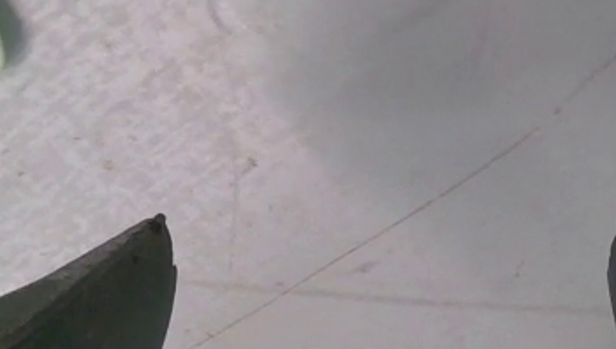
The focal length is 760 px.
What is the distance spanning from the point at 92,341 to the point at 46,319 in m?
0.015

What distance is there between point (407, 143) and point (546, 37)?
0.129 ft

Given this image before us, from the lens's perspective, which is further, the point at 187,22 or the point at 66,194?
the point at 66,194

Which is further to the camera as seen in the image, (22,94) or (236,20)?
(22,94)

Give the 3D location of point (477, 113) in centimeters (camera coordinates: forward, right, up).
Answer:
(16.4, 3.8, 1.3)

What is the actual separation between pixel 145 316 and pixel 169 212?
0.215ft

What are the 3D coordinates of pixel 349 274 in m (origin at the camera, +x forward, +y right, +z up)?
(0.195, 0.011, -0.025)

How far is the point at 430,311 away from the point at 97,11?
10.8 centimetres

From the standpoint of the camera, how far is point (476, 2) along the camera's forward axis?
152mm

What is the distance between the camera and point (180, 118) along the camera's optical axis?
0.183m

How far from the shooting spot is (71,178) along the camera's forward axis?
0.200 metres

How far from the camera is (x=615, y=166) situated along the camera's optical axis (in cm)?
16.3

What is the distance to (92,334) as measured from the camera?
0.112 meters

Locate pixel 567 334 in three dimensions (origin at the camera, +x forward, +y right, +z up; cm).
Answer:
(18.9, 6.7, -4.1)

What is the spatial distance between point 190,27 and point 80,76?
0.105 feet

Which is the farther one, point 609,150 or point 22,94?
point 22,94

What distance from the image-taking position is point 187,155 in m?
0.188

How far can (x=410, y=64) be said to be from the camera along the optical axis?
0.533 feet

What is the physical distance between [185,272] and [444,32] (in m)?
0.096

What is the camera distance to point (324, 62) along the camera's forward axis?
16.7cm

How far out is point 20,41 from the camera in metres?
0.182
